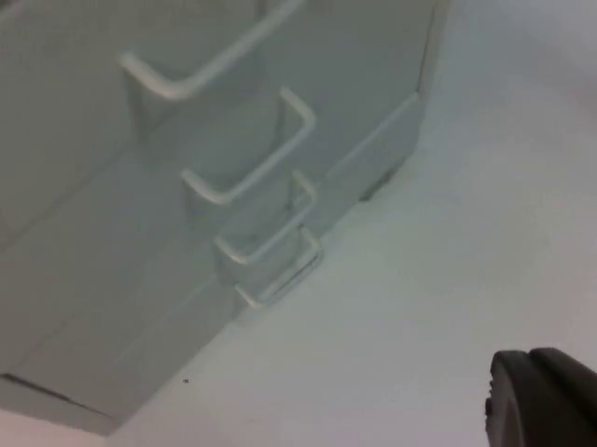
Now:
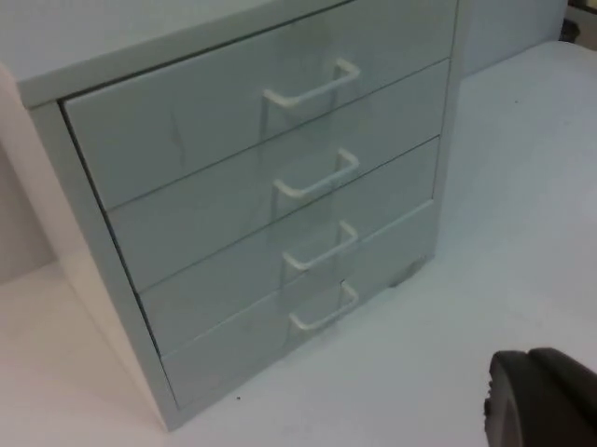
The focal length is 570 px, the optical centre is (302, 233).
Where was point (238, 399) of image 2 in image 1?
[185, 381]
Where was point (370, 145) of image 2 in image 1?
[330, 70]
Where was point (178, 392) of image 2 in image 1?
[106, 408]
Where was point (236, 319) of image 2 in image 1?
[163, 324]
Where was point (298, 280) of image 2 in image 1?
[241, 253]
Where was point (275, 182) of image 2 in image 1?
[183, 173]
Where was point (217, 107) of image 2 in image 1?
[36, 128]
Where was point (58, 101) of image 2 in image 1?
out of view
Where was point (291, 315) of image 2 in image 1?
[237, 287]
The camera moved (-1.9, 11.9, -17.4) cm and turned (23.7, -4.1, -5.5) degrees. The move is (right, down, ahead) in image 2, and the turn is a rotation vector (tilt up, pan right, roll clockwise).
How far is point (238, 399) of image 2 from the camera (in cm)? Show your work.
Same point in image 1: (185, 381)
Lens distortion: small
Corrected for the turn = (185, 381) rotated by (-23.7, 4.1, 5.5) degrees = (177, 663)
Disparity in y = 663 - 399 = 264 px
Pixels from centre = 663 - 233 = 430 px
Depth = (focal length * move down - pixels from centre * move ahead) / disparity = (570 * 11.9 - 430 * (-17.4)) / 264 = (6783 - (-7482)) / 264 = 14265 / 264 = 54.0 cm
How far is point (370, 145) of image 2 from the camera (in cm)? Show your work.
Same point in image 1: (330, 70)
Lens distortion: small
Corrected for the turn = (330, 70) rotated by (-23.7, 4.1, 5.5) degrees = (374, 315)
Disparity in y = 315 - 145 = 170 px
Pixels from centre = 315 - 233 = 82 px
Depth = (focal length * move down - pixels from centre * move ahead) / disparity = (570 * 11.9 - 82 * (-17.4)) / 170 = (6783 - (-1426.8)) / 170 = 8209.8 / 170 = 48.3 cm
